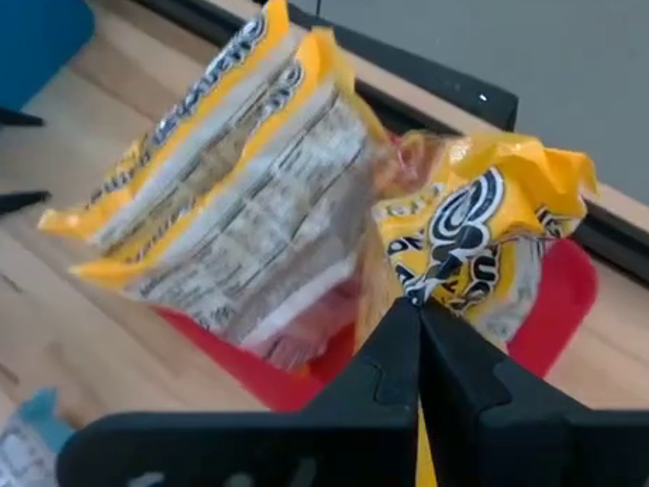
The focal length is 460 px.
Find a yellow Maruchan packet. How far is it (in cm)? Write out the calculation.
Position in the image: (175, 162)
Edge pixels: (85, 240), (295, 40)
Size in the image = √((295 − 85)² + (240 − 40)²) = 290 px
Physical size ≈ 10.6 cm
Distance from the camera = focal length × physical size / size in the image = 460 × 10.6 / 290 = 16.8 cm
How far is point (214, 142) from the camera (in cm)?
16.1
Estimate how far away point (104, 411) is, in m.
0.259
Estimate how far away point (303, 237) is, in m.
0.164
